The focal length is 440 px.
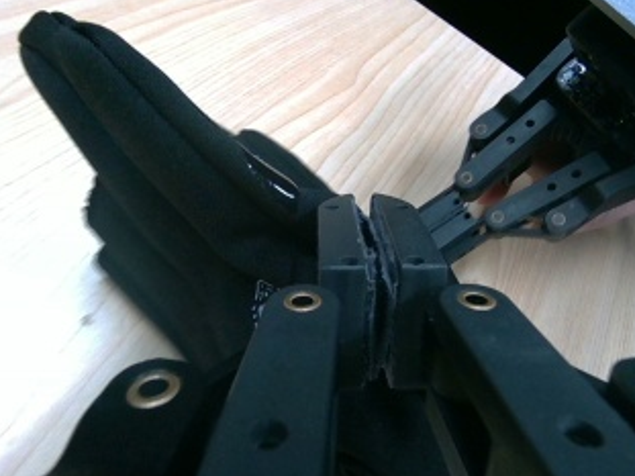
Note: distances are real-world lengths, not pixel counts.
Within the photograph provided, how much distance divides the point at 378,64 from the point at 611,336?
0.23 m

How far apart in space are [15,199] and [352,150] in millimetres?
165

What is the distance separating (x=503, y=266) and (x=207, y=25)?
23.0cm

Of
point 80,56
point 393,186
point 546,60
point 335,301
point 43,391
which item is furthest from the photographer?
point 393,186

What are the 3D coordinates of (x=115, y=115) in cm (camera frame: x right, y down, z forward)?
(-5.4, -3.3, 12.0)

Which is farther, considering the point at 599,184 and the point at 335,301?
the point at 599,184

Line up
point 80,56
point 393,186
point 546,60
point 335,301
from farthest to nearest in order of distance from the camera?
point 393,186
point 546,60
point 80,56
point 335,301

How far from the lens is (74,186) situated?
18.5 cm

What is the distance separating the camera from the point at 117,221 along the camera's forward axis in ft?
0.54

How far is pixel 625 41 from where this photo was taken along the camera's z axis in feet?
0.46

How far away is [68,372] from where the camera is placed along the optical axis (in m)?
0.15

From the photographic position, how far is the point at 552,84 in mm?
181

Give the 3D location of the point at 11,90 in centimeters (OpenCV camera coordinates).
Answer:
(-13.8, -6.6, 20.1)

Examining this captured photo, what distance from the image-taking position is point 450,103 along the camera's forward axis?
322 mm

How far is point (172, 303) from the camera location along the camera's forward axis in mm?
158

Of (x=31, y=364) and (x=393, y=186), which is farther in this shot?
(x=393, y=186)

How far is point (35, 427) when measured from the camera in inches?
5.42

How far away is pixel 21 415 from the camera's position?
5.45 inches

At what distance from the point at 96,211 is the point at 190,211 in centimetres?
5.9

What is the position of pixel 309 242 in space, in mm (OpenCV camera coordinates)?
(-2, 1, 139)

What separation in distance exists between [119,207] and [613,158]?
7.19 inches

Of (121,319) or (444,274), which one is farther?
(121,319)

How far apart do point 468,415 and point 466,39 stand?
0.40 m
